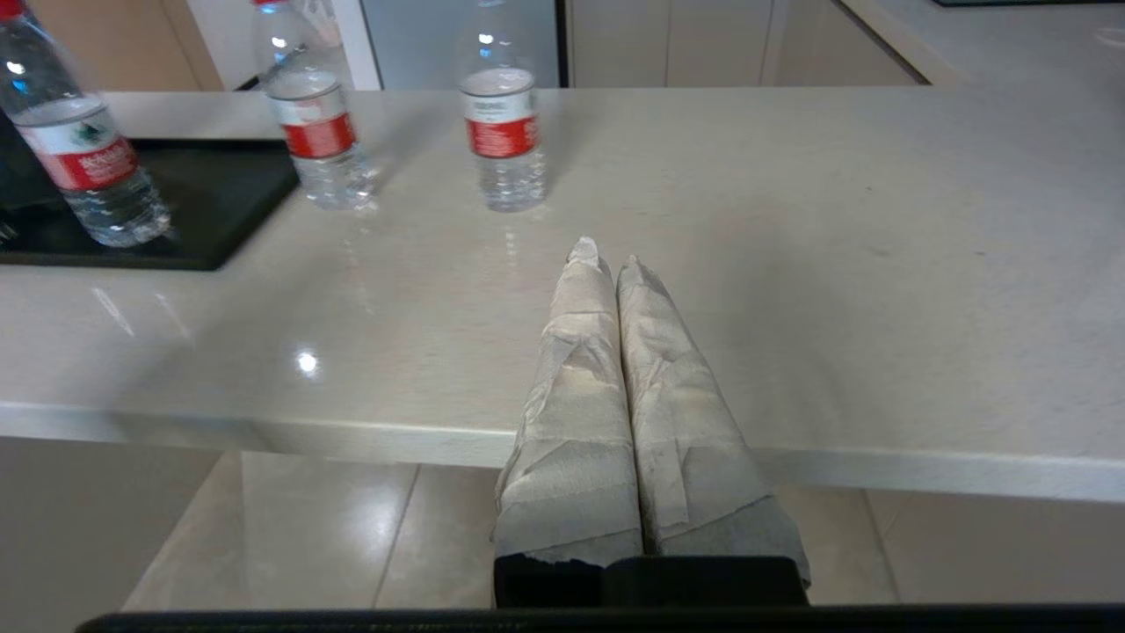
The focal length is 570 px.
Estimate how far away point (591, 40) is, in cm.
186.9
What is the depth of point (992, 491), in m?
0.343
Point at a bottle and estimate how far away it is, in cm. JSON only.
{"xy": [497, 73], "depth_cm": 46.4}
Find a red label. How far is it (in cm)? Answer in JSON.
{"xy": [322, 139], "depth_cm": 51.6}
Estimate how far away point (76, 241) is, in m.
0.536
